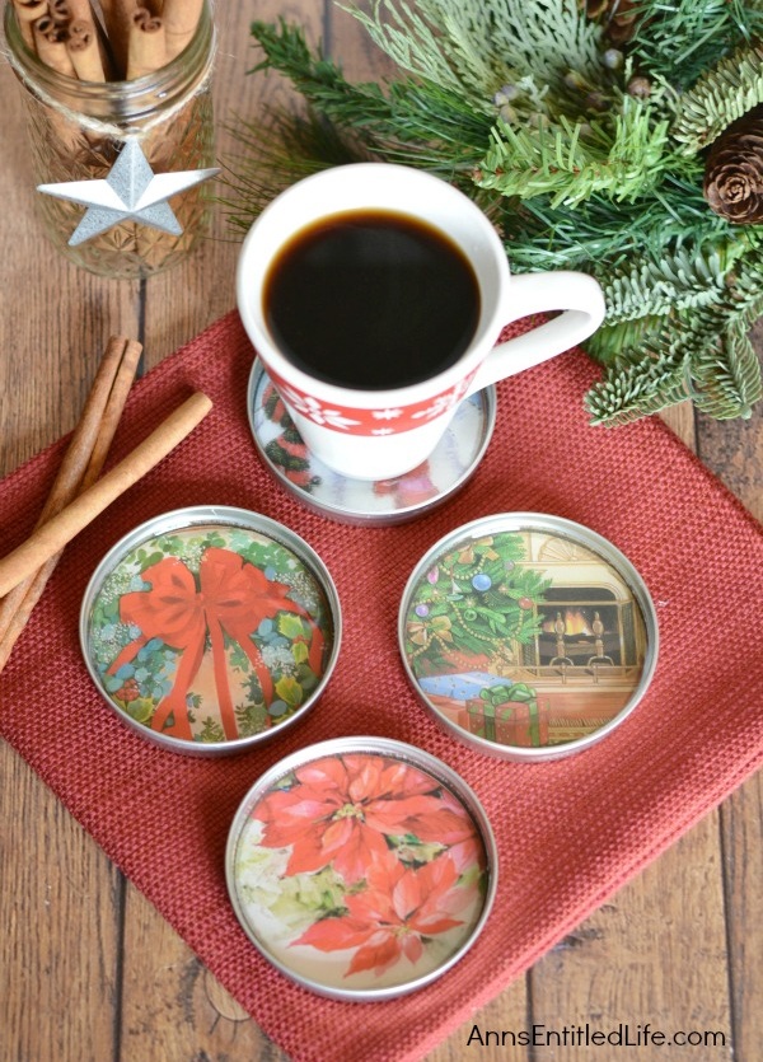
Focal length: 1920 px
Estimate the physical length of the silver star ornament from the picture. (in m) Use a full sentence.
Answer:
Physically, the silver star ornament is about 0.065 m in length.
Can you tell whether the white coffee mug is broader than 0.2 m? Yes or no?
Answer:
No
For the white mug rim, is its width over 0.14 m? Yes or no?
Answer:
No
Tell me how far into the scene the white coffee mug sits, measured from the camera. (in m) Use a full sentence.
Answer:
Seen from the camera, the white coffee mug lies at a depth of 0.610 m.
